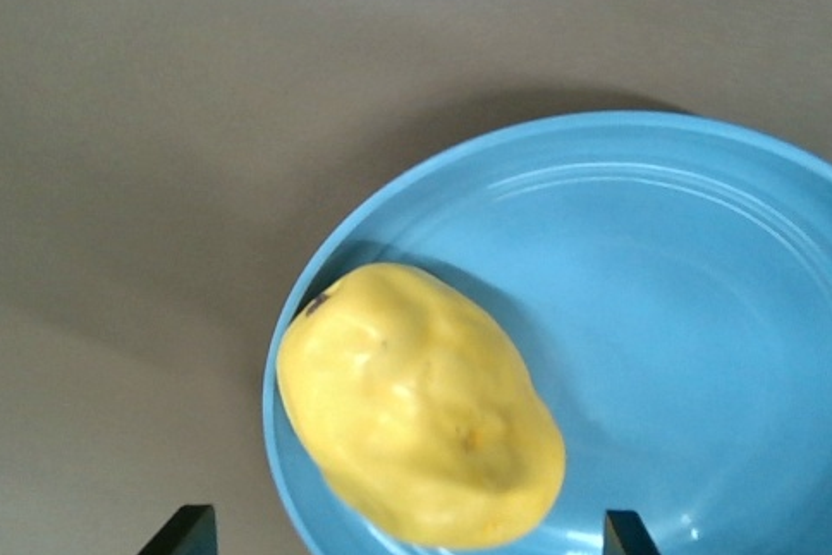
Operator: Still short of the light-blue plate at pixel [743, 341] after the jaws advance 0.61 inches straight ahead?
Robot: Yes
Operator: Need the left-right offset of the light-blue plate at pixel [743, 341] wrt the fingertips. (Unit: inches) Tell me briefly.
Robot: Looks like 3.8 inches to the right.
